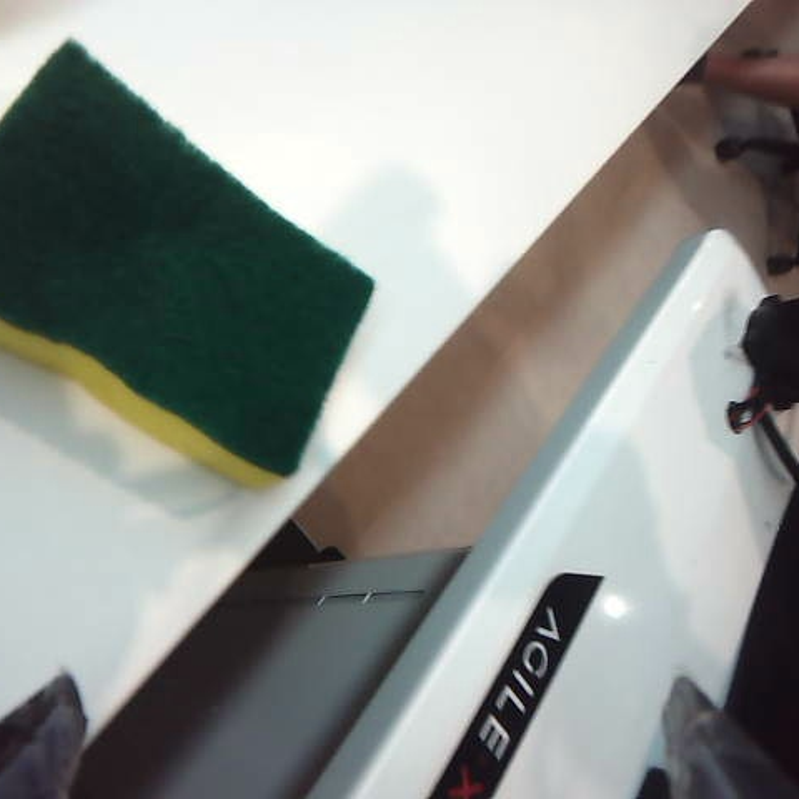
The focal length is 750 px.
Question: In which direction and by how much should the end effector translate sideways to align with the sponge?
Answer: Left 0.076 m

Question: In the wrist image, what vertical offset does the sponge have from the end effector's pointing axis?
Answer: Up 0.024 m

Question: Give the along-axis distance from the fingertip plane to the sponge.
Answer: About 0.110 m

